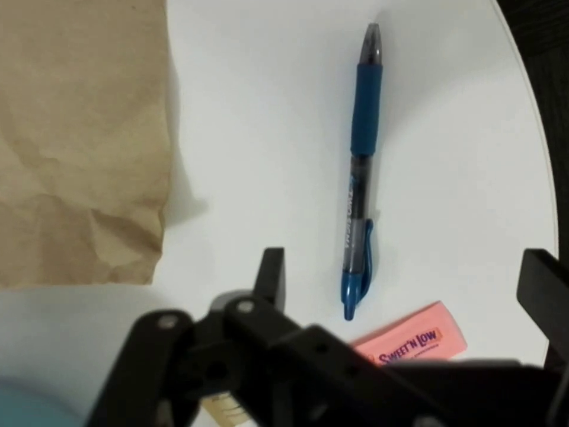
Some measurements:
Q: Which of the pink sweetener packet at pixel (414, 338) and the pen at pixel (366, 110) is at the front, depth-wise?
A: The pen
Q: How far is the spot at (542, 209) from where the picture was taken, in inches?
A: 8.1 in
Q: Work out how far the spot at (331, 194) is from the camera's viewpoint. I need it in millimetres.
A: 208 mm
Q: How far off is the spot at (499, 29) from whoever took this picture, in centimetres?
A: 18.1 cm
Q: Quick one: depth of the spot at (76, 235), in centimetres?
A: 21.0 cm
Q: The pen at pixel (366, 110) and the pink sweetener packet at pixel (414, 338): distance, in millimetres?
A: 125 mm
